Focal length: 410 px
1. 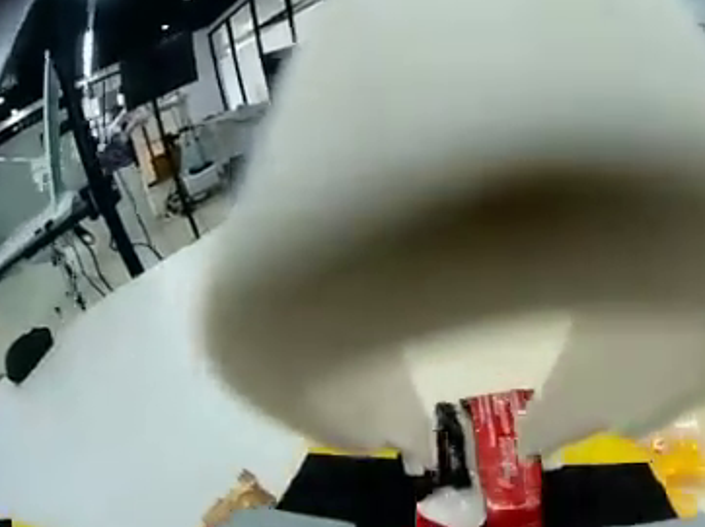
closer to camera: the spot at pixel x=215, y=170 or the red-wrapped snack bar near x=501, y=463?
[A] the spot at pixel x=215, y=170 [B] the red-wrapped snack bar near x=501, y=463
B

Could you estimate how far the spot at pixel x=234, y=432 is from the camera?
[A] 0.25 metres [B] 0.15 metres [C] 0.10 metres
A

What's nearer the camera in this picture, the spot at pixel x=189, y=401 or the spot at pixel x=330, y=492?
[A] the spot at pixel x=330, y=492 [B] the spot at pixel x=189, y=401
A

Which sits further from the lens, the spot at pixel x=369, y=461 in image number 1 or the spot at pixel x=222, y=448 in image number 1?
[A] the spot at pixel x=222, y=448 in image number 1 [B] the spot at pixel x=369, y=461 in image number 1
A

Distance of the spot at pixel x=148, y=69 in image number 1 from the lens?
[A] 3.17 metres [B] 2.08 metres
B

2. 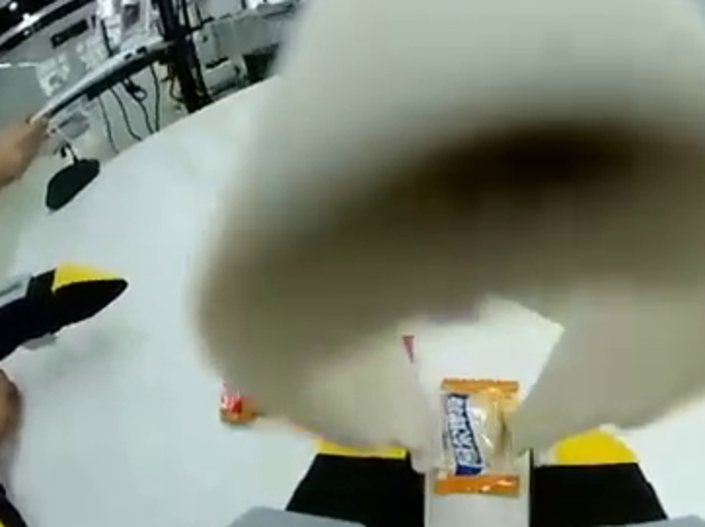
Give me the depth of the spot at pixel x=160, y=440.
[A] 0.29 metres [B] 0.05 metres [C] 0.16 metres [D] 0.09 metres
C

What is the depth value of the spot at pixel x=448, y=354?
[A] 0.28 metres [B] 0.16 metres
B

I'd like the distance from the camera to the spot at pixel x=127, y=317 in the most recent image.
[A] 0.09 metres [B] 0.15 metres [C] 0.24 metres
C

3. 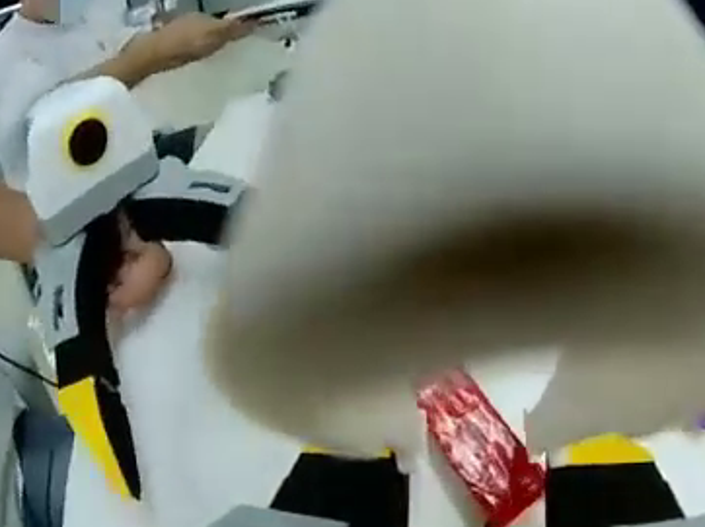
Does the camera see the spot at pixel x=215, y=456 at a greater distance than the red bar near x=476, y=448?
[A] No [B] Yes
B

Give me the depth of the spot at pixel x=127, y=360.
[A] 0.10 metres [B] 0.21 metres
B

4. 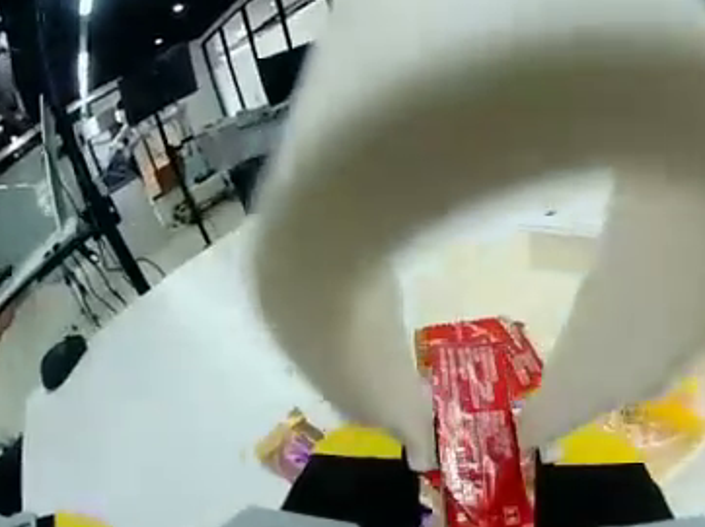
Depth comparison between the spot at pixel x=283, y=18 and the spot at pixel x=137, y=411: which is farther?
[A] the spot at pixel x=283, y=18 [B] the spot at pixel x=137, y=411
A

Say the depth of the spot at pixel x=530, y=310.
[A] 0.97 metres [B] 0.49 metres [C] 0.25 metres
C

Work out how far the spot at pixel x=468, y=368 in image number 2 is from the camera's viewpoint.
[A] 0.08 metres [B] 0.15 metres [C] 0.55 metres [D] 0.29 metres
B

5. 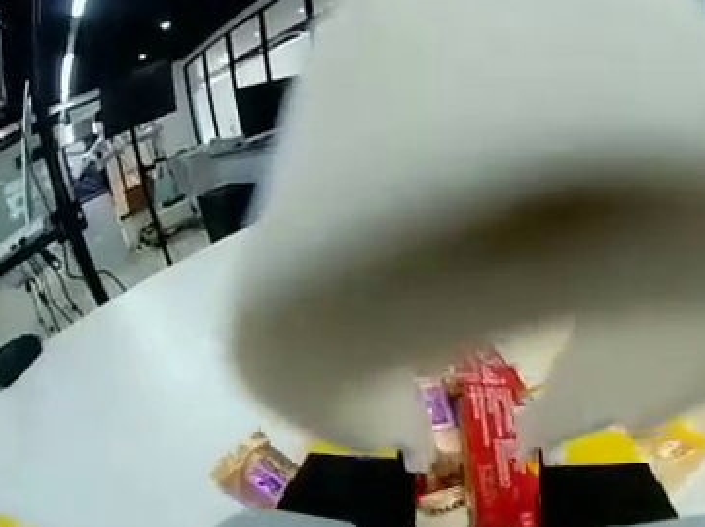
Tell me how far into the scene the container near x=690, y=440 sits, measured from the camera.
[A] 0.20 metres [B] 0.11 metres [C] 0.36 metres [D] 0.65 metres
B

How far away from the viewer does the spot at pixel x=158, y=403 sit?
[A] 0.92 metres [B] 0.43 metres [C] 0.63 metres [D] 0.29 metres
D

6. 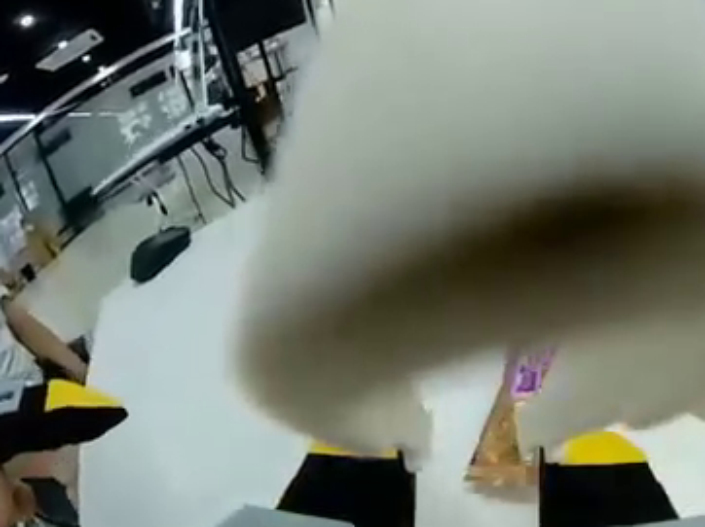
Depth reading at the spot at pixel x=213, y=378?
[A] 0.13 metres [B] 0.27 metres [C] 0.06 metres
B

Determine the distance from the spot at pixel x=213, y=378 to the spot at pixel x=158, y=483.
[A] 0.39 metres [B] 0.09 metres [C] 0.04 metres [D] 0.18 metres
B

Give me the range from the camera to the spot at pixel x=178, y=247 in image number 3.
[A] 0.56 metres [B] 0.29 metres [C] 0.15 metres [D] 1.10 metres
B

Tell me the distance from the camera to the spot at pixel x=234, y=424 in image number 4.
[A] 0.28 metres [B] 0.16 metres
A

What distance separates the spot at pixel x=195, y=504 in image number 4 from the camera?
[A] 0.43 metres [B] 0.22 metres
B

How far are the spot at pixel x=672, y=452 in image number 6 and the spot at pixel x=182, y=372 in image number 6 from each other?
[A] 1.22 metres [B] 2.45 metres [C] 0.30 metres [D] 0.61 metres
C

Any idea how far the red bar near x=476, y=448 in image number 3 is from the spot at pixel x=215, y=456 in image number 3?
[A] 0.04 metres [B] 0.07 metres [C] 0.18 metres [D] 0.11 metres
D

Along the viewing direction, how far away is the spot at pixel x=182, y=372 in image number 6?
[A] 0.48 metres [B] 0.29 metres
B

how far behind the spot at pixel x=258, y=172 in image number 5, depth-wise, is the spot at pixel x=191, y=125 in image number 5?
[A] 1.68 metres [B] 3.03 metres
B

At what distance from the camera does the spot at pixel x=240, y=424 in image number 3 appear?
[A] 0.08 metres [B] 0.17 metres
B

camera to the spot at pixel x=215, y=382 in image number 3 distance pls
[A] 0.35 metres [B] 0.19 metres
B

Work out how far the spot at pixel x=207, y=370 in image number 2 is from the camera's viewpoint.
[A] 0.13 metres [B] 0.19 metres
B

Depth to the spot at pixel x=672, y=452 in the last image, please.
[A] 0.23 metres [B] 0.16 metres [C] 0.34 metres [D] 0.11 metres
D

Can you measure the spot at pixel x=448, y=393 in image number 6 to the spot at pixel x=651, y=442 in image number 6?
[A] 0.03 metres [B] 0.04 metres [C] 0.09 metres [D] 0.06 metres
C

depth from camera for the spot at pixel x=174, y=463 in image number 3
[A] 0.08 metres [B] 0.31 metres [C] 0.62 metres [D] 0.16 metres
D

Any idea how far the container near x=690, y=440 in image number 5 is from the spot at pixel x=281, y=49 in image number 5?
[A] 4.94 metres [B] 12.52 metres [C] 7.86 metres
A

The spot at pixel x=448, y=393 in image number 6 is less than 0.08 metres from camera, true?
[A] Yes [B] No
B

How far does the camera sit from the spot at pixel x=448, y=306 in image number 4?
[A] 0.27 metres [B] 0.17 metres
A

